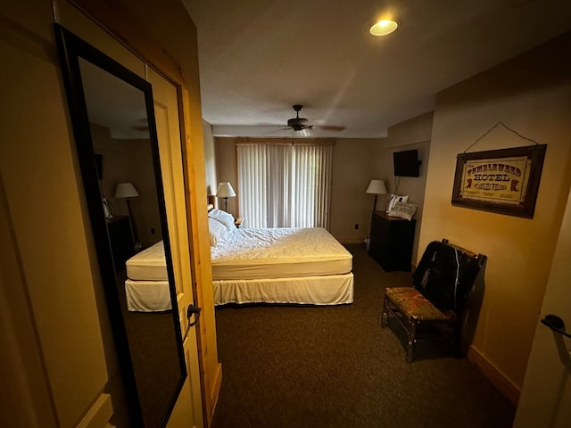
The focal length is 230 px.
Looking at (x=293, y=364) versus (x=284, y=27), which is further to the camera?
(x=293, y=364)

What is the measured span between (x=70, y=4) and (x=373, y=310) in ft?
10.5

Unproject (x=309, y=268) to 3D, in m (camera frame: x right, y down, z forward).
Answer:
(0.29, 0.67, 2.74)

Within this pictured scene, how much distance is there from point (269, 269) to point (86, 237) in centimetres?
227

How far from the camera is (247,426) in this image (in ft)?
5.02

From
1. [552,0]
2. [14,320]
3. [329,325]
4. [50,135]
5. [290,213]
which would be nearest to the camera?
[14,320]

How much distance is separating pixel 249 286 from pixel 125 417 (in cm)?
208

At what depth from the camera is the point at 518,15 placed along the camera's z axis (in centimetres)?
122

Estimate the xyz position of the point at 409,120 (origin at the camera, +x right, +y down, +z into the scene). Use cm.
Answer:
(200, -151, 365)

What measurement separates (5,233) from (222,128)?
14.1 ft

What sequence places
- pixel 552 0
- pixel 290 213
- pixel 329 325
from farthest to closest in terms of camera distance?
pixel 290 213 → pixel 329 325 → pixel 552 0

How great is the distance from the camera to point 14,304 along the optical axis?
0.39 m

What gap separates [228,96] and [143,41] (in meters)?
1.94

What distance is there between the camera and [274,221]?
16.8 ft

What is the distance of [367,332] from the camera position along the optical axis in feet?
7.86

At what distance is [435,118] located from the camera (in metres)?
2.37

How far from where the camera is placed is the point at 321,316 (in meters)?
2.66

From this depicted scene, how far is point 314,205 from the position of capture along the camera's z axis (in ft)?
16.8

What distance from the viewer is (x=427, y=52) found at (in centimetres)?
158

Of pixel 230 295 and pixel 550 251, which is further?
pixel 230 295

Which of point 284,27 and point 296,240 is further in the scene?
point 296,240

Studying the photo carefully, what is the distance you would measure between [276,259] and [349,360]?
4.07 ft

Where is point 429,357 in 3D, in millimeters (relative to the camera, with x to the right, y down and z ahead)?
(1335, 1327, 2090)
